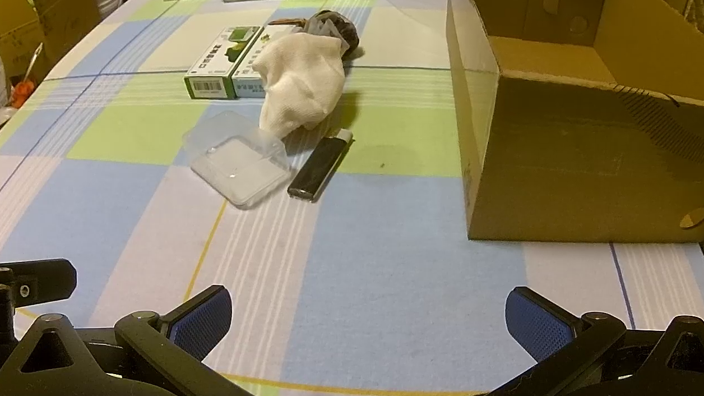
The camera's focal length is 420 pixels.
**Is the white cloth at (300, 68) skinnier than 0.2 m?
(1) No
(2) Yes**
2

**Using the white cloth at (300, 68) as the anchor, say whether the cardboard box at (605, 121) is right or left of it in the image.
(1) left
(2) right**
2

**compared to the white cloth at (300, 68), is the cardboard box at (605, 121) closer to or farther from the camera?
(1) farther
(2) closer**
2

